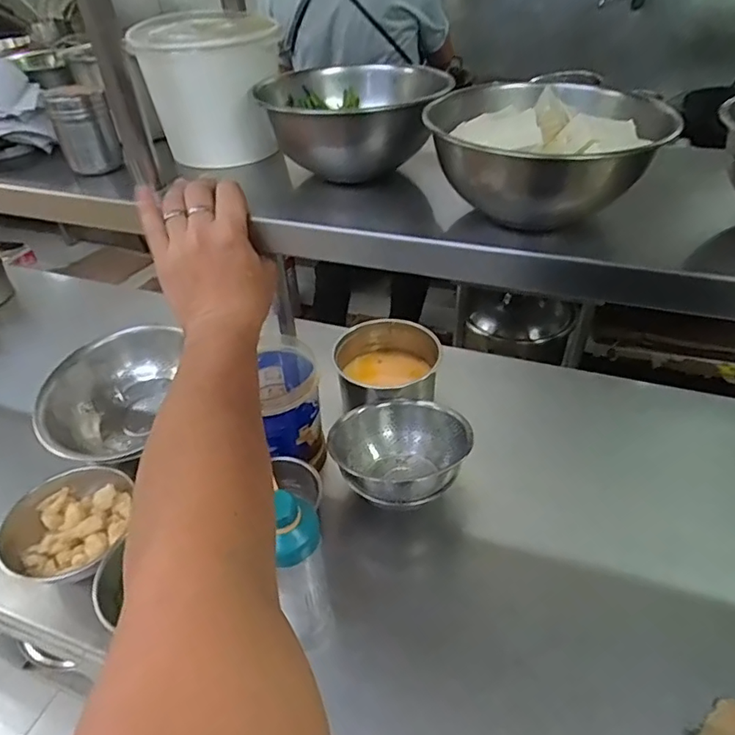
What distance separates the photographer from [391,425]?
782mm

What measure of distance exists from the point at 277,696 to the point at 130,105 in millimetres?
451

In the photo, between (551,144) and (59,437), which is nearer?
(551,144)

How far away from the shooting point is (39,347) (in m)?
1.386

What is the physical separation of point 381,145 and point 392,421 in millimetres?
422

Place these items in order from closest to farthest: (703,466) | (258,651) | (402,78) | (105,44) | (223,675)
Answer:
(223,675) → (258,651) → (105,44) → (402,78) → (703,466)

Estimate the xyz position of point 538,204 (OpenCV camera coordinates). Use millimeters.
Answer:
(122, -117, 384)

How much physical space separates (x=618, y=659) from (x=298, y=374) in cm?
56.2

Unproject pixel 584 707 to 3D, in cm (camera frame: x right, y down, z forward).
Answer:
(25.2, 39.5, 62.3)

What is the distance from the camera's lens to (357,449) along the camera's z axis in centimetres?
76.5

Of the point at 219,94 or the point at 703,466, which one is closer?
the point at 219,94

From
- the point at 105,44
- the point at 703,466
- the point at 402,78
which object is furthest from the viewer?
the point at 703,466

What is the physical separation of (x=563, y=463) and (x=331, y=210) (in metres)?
0.725

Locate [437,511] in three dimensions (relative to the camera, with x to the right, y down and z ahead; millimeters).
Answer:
(96, 198, 737)

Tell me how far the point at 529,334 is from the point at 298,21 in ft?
3.700

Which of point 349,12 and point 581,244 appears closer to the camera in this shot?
point 581,244

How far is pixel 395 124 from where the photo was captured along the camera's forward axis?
0.437 m

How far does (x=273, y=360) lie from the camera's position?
831 mm

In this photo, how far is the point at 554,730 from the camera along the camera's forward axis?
2.040 feet

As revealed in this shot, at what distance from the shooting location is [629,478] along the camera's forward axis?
97.0 centimetres

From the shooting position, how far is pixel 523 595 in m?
0.690

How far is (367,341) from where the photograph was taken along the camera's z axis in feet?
2.947

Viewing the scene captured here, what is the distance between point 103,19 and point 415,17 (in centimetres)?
133.2
